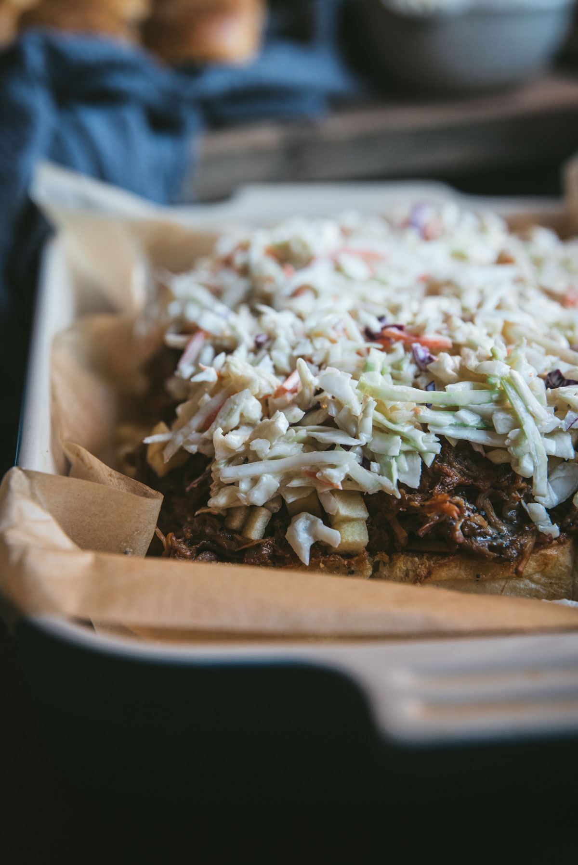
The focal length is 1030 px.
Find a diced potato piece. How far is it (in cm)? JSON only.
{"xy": [159, 453], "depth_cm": 33.7}
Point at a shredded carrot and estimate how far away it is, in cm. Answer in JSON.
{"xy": [414, 339], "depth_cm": 33.3}
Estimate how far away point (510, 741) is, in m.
0.24
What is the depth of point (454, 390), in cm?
31.1
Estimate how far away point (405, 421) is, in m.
0.31
